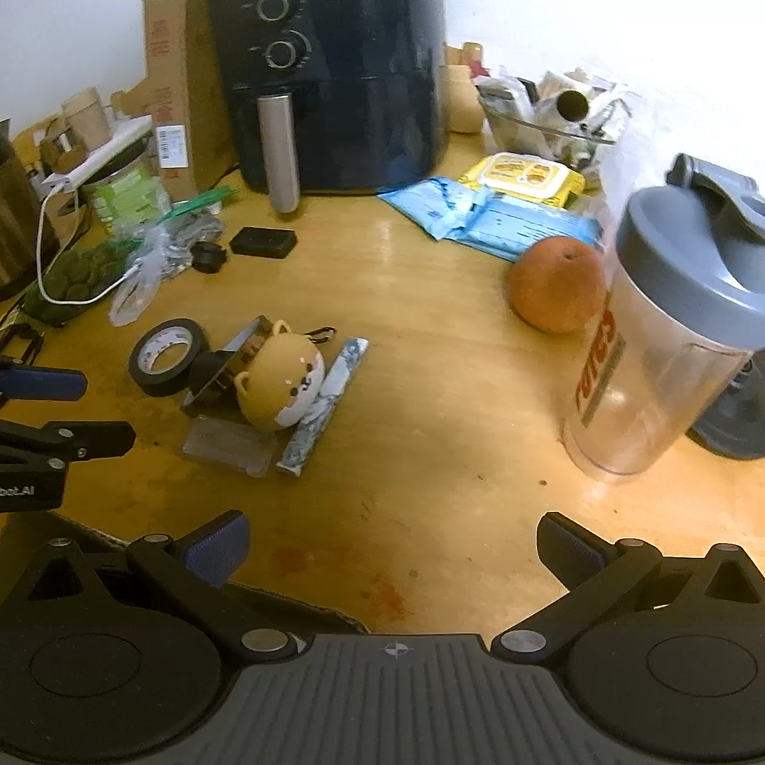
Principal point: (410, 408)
In cm, what is the displacement from the camera's optical center to the black air fryer? Use the axes x right, y up, z backward.
=> (-6.6, 32.5, -35.4)
What translation vector, in cm, points from the camera to the black tape roll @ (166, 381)? Axes: x right, y up, z backward.
=> (-18.2, 2.2, -31.7)
Hey, could you tell me where the shaker bottle sits relative to the gripper camera? Give me x, y, z in cm, with the axes defined as x right, y up, z backward.
=> (11.3, 4.3, -12.9)
where is the tan dog-shaped toy relative to the camera? answer as x, y, z in cm, using x right, y up, z backward.
=> (-7.3, 1.8, -27.4)
